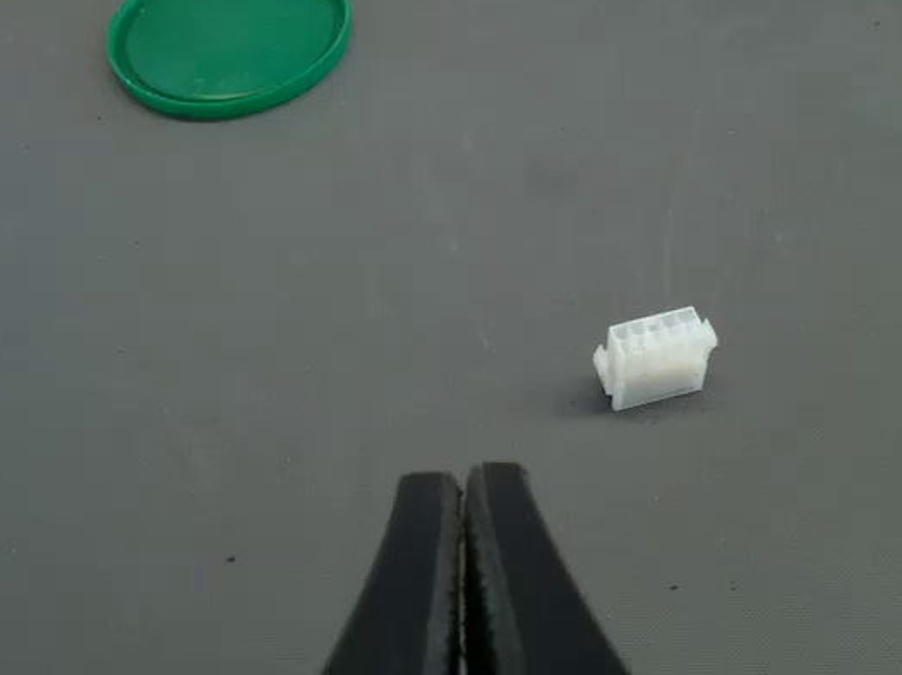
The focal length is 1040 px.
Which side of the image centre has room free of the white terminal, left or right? left
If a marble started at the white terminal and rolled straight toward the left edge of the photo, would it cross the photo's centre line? yes
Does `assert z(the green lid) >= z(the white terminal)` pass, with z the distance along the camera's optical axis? yes
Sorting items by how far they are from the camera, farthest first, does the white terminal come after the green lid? yes
